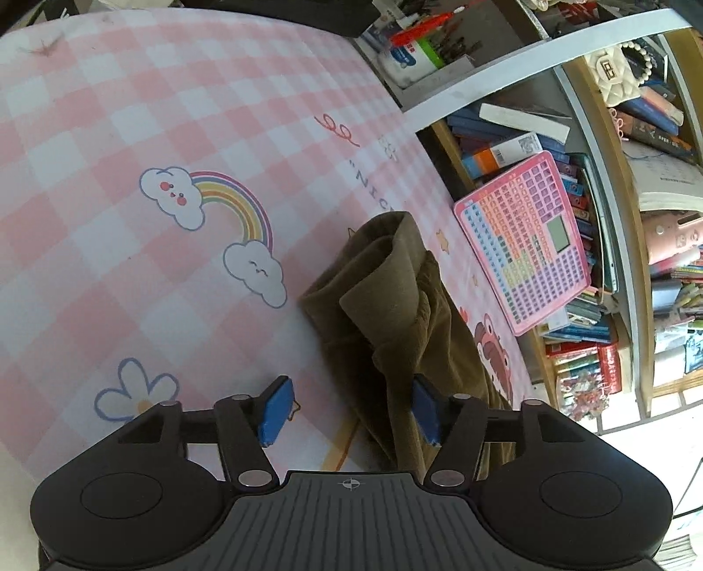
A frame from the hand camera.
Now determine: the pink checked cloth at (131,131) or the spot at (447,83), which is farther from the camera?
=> The spot at (447,83).
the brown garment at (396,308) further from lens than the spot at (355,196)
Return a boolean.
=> False
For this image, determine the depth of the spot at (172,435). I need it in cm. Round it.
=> Approx. 7 centimetres.
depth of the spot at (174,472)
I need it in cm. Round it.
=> Approx. 6 centimetres.
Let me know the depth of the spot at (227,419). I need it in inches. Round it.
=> Approx. 3 inches.
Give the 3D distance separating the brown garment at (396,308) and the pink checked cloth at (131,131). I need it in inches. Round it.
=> Approx. 7 inches.
